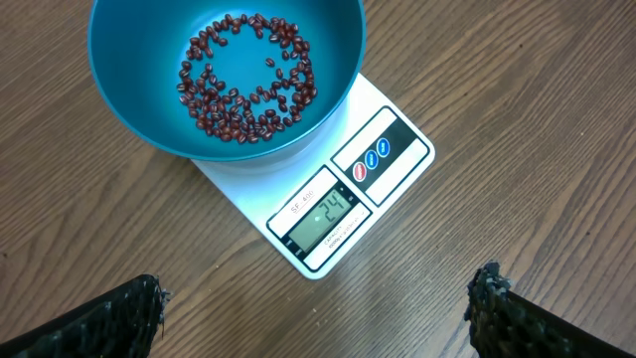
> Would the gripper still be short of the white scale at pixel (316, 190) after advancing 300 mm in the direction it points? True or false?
False
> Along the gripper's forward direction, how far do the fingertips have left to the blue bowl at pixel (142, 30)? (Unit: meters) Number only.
0.182
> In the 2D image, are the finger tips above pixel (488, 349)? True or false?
True
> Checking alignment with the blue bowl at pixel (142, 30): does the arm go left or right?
left
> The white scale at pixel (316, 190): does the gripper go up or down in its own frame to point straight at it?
down
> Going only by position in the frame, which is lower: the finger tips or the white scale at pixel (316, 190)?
The finger tips
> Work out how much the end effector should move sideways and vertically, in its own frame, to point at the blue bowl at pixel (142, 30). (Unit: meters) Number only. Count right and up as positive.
(-0.126, 0.068)
